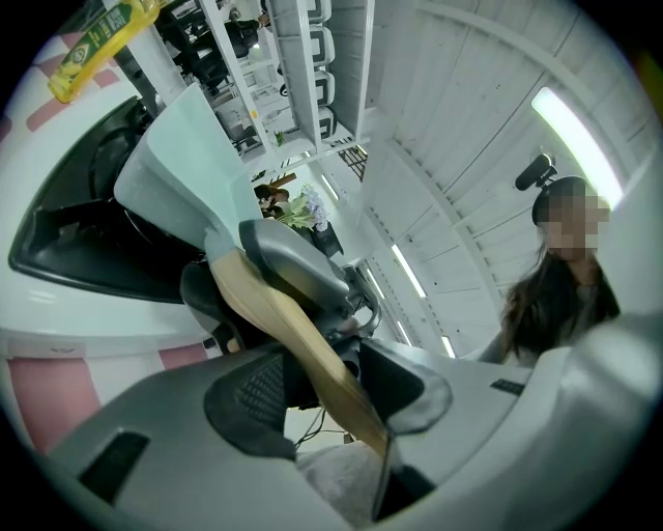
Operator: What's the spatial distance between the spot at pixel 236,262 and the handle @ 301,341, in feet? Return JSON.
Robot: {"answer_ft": 0.2}
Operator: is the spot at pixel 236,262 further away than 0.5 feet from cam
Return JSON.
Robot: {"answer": false}
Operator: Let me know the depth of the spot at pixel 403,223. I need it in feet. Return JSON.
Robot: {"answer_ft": 10.0}
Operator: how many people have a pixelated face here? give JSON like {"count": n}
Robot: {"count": 1}
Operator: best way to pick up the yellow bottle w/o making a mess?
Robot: Keep it upright, grip the body gently
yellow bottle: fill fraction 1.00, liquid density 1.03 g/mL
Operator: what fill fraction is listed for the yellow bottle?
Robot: 1.00, so full
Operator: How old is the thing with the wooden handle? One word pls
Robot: Unknown
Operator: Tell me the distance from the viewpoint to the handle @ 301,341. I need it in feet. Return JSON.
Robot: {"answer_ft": 0.3}
